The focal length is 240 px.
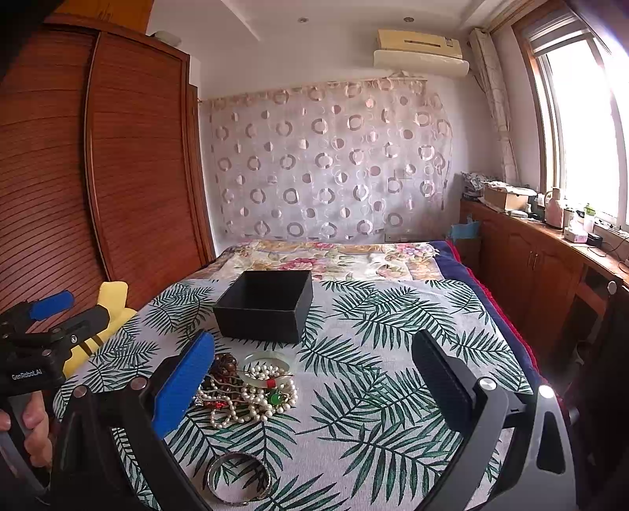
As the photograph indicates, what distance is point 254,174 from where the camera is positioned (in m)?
2.15

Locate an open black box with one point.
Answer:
(265,305)

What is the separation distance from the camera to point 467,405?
2.16 inches

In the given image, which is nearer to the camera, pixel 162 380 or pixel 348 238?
pixel 162 380

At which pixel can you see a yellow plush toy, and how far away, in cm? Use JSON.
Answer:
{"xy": [114, 296], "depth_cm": 55.3}

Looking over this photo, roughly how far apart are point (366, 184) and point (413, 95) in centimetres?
99.1

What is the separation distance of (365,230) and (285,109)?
1379 mm

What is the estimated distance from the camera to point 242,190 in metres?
2.23

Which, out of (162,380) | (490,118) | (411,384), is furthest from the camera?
(490,118)

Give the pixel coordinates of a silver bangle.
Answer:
[240, 478]

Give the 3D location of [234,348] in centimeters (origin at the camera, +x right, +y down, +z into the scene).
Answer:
(-11.6, 12.2, 33.0)

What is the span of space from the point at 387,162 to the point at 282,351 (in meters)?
2.04

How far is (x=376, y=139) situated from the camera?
1.88 metres

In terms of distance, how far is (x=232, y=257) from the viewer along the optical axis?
54.76 inches

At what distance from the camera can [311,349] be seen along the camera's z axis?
0.32 meters

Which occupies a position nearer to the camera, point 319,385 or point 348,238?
point 319,385

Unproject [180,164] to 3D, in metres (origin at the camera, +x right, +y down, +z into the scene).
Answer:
(-0.779, -0.588, 1.176)

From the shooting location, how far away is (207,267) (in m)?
1.33

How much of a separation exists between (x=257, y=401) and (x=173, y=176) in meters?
1.33

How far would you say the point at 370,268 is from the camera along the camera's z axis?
124.2 centimetres
